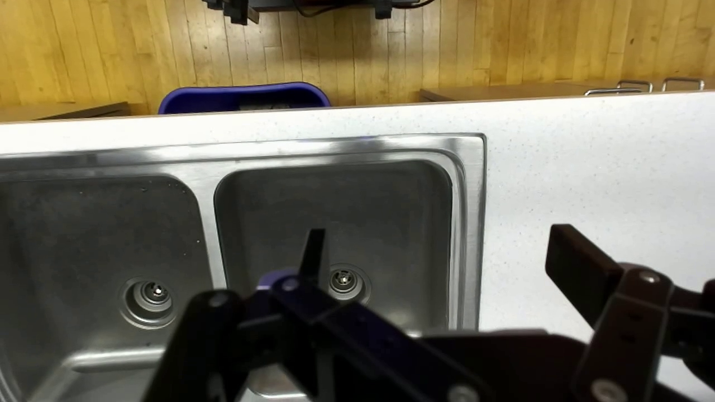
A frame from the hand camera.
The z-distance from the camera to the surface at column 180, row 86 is 1356 millimetres.
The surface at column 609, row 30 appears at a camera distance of 1351 millimetres.
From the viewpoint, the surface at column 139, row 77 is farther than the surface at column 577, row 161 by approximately 732 millimetres.
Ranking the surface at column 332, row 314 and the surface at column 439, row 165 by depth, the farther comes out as the surface at column 439, row 165.
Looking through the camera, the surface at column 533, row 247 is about 650 millimetres away.
